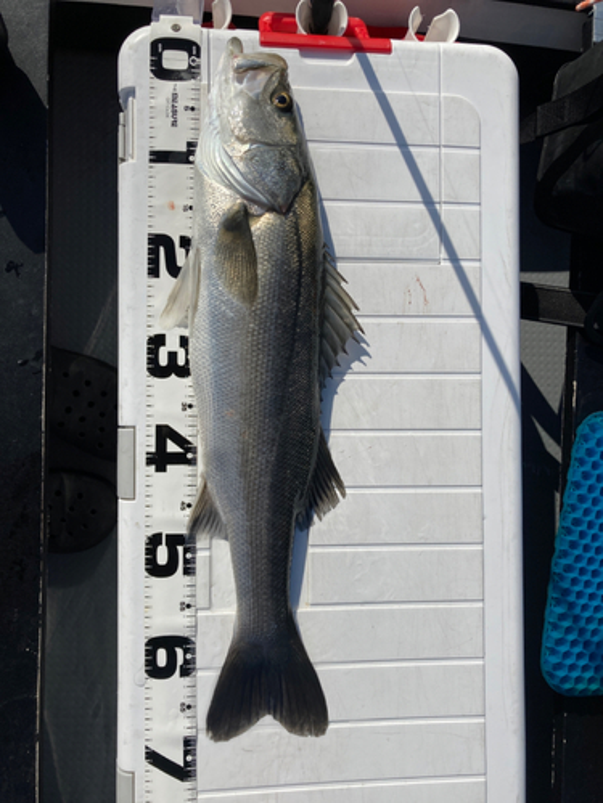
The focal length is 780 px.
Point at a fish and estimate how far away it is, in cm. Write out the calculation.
Position in the image: (258, 375)
Edges: (233, 37), (267, 712)
Size in pixels = sqrt((267 - 233)^2 + (712 - 37)^2) = 676 px
True size: about 65.2 cm
Distance from the camera = focal length * true size / size in pixels = 780 * 65.2 / 676 = 75.2 cm
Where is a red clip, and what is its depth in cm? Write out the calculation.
Position in the image: (291, 39)
Edges: (259, 29), (391, 45)
Size in pixels = sqrt((391 - 259)^2 + (45 - 29)^2) = 133 px
True size: about 14.2 cm
Distance from the camera = focal length * true size / size in pixels = 780 * 14.2 / 133 = 83.3 cm
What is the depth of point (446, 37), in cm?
86.4
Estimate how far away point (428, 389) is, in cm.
85.4
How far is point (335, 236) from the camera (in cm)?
84.4
